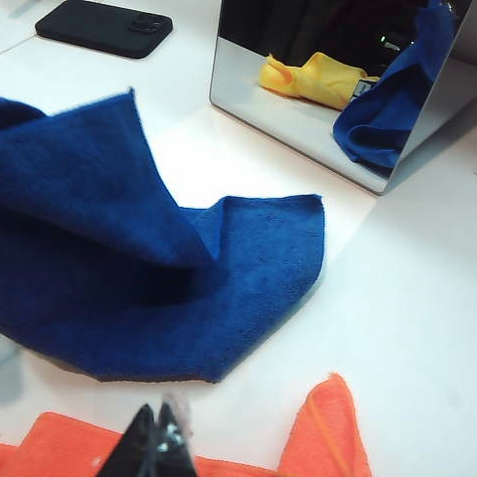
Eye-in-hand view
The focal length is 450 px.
<question>how far from the blue rag near (185, 277) are the gripper tips right now</question>
<answer>22 centimetres</answer>
<question>The yellow cloth near (324, 79), relative to the gripper: left side or right side?</question>
<answer>right</answer>
<question>Please estimate how far the yellow cloth near (324, 79) lies ahead of the gripper tips along its pointing axis.</question>
<answer>32 centimetres</answer>
